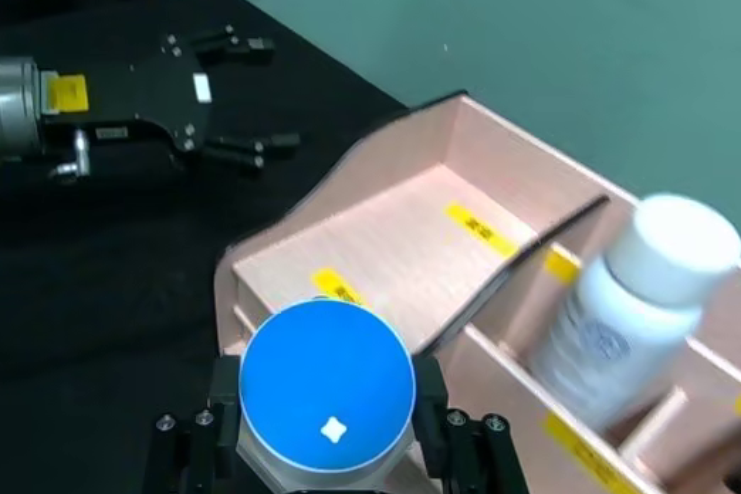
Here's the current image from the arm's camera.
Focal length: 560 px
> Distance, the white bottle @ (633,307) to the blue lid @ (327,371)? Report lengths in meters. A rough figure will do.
0.13
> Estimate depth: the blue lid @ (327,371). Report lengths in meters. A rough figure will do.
0.15
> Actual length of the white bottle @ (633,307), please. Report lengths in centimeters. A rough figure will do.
10
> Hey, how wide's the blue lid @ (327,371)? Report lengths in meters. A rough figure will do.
0.05
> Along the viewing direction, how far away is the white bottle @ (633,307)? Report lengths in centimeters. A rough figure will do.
20
